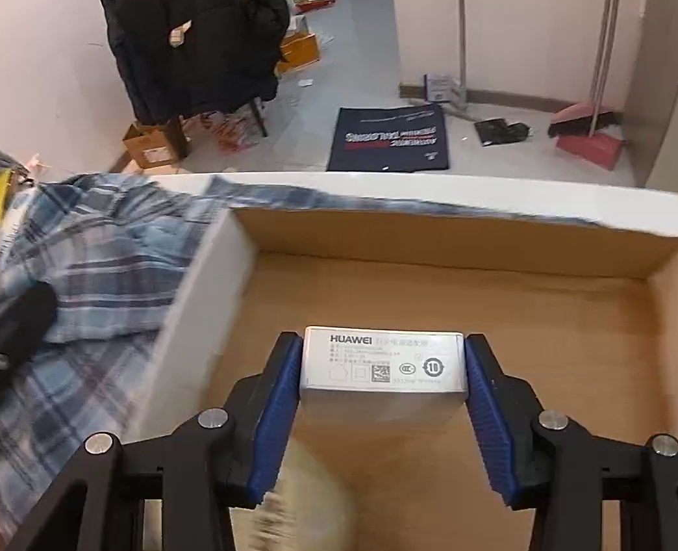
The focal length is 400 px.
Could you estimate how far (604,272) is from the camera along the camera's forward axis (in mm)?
172

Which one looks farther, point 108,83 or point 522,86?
point 108,83

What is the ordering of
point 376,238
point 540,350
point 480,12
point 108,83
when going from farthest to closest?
point 108,83 > point 480,12 > point 376,238 > point 540,350

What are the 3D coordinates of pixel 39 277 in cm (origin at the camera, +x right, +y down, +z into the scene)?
(-23.2, 0.7, 24.4)

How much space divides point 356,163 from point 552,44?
0.86 meters

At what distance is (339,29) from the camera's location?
216.5 centimetres

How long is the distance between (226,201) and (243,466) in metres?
0.22

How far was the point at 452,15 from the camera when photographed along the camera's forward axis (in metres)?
1.18

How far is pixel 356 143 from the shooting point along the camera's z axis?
4.681 ft

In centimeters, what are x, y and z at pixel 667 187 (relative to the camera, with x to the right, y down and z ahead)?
(103.8, -25.8, 92.6)

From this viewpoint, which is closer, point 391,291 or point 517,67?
point 391,291

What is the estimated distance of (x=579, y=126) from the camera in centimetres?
115.3

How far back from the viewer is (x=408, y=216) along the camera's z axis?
18.0 cm

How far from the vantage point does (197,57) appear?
1092 mm

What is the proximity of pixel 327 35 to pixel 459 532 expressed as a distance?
2.55m

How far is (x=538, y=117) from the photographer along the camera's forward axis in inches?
52.87

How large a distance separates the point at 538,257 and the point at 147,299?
22.7 centimetres

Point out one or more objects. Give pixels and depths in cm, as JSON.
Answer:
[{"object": "white rectangular Huawei power adapter", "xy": [382, 366], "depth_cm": 10.9}, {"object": "open brown cardboard box", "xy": [444, 261], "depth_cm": 19.8}]
